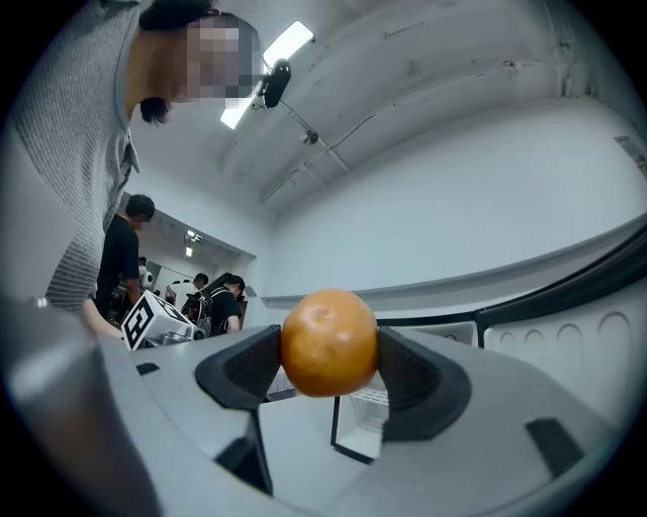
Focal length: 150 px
[INFO] estimated depth of the surface at x=194, y=212: 179.9 centimeters
[INFO] the surface at x=418, y=183 to the surface at x=285, y=195 dist: 217.5 centimeters
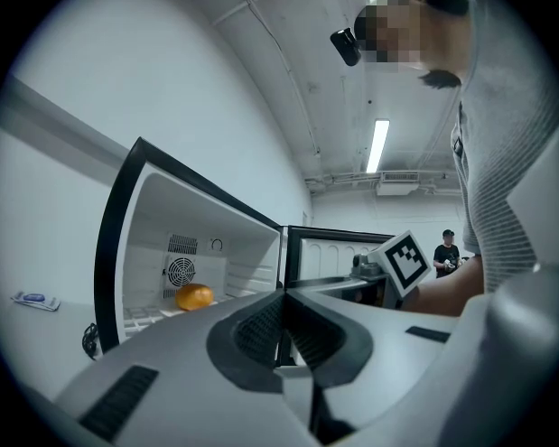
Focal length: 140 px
[INFO] estimated depth of the surface at x=379, y=229: 307.9 centimeters
[INFO] the surface at x=367, y=195 to the surface at x=380, y=130 dist: 230.5 centimeters
